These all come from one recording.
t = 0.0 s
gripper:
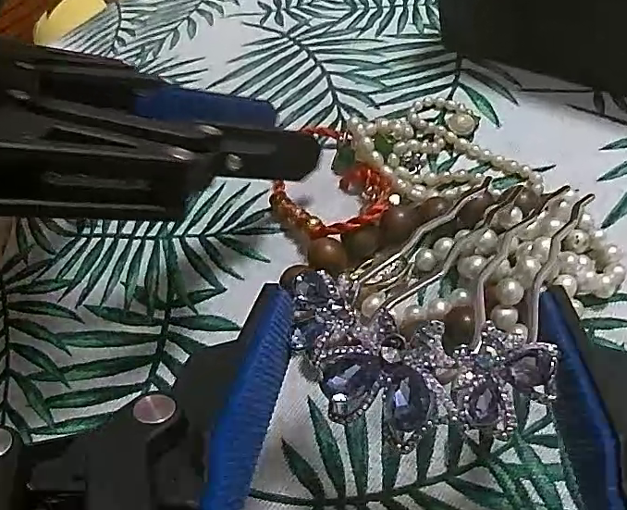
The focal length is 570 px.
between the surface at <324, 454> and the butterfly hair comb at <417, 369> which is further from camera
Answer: the surface at <324, 454>
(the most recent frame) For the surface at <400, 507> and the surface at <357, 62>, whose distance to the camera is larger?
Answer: the surface at <357, 62>
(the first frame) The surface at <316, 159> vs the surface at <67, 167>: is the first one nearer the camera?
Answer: no
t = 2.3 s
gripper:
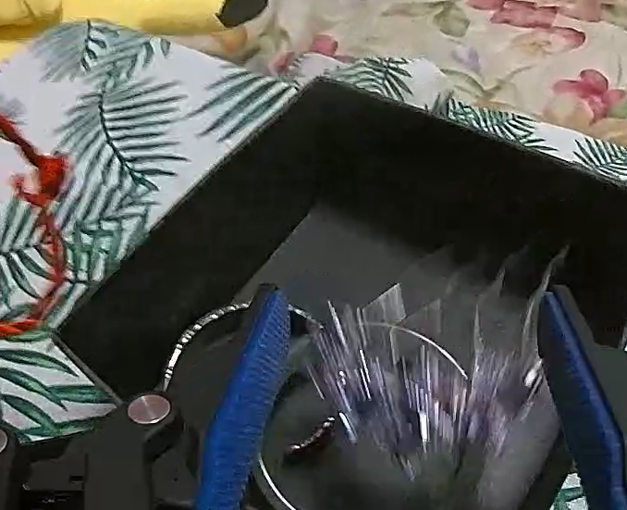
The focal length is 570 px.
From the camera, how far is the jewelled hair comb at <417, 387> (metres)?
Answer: 0.171 m
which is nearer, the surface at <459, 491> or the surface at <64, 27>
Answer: the surface at <459, 491>
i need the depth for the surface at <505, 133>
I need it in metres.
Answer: 0.613 m
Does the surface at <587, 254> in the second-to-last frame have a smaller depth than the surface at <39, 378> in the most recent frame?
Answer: yes
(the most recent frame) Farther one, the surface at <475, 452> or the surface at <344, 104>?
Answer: the surface at <344, 104>
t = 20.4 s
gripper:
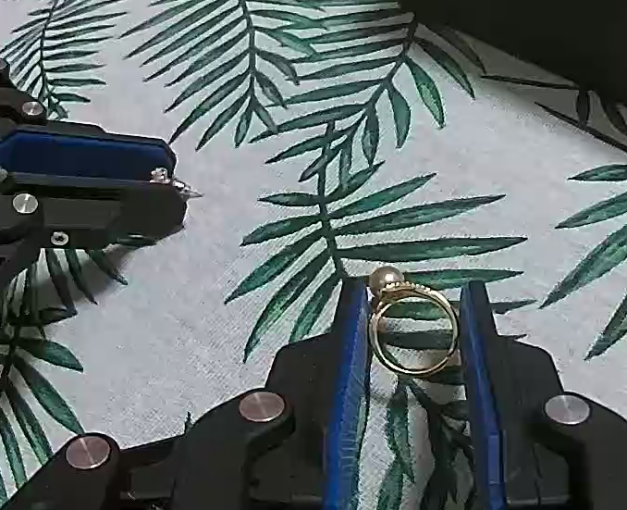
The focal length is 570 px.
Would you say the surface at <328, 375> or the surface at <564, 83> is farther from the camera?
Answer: the surface at <564, 83>
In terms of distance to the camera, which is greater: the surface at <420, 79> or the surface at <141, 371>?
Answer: the surface at <420, 79>
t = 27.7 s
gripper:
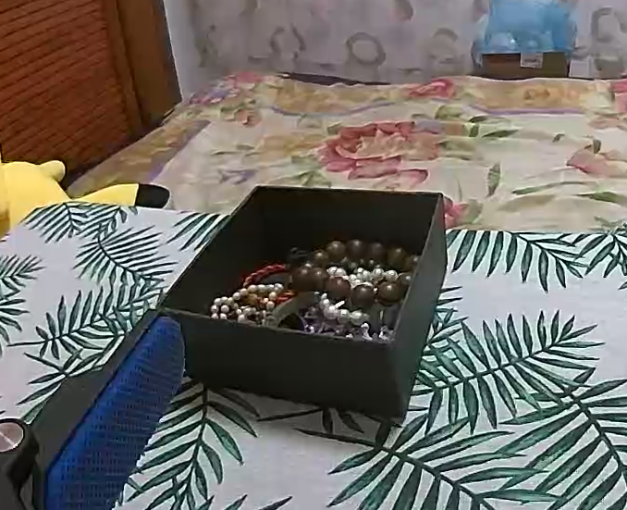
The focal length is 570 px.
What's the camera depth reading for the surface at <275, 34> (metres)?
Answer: 2.220 m
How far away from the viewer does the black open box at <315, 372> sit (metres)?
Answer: 0.275 m
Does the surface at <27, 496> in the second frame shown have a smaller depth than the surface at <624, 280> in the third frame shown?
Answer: yes
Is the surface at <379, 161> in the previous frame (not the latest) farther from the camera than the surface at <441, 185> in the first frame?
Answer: no
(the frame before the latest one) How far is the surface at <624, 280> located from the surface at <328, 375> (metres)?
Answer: 0.091 m
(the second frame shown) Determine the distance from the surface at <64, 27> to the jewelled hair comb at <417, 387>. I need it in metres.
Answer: 0.368 m
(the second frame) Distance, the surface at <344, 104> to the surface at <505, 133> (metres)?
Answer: 0.475 m
